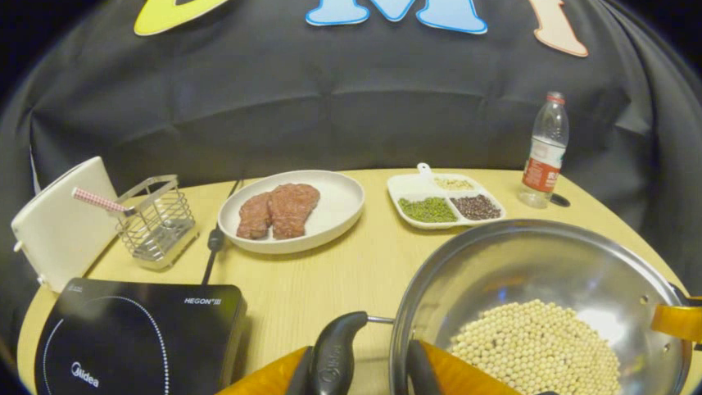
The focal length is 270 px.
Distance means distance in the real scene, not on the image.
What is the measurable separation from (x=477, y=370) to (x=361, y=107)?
0.492 meters

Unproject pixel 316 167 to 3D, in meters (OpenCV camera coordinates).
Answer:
(-0.072, -0.072, 0.542)

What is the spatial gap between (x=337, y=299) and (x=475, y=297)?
135mm

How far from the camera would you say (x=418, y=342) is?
125 mm

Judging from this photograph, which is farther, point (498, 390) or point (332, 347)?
point (332, 347)

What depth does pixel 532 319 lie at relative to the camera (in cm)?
17.0

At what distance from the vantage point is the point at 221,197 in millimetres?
476

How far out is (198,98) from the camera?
44.3 centimetres

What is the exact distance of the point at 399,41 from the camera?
419 mm

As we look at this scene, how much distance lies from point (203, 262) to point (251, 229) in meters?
0.087

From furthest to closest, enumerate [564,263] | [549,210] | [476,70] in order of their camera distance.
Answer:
[476,70] → [549,210] → [564,263]

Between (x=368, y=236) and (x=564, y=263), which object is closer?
(x=564, y=263)

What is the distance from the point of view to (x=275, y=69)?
17.20 inches

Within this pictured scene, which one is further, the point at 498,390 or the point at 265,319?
the point at 265,319

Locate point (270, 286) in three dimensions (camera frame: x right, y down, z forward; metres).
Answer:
(-0.089, 0.108, 0.261)

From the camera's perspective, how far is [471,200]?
378 millimetres

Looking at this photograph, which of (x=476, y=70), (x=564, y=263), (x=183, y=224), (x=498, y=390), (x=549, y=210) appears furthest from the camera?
(x=476, y=70)

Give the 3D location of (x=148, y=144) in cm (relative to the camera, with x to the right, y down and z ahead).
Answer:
(-47.0, -16.5, 46.8)

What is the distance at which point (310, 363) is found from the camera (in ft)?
0.359

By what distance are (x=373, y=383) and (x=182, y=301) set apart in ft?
0.585

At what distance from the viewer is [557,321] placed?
0.526ft

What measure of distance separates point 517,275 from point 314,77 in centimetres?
48.1

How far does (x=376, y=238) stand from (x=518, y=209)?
0.834 feet
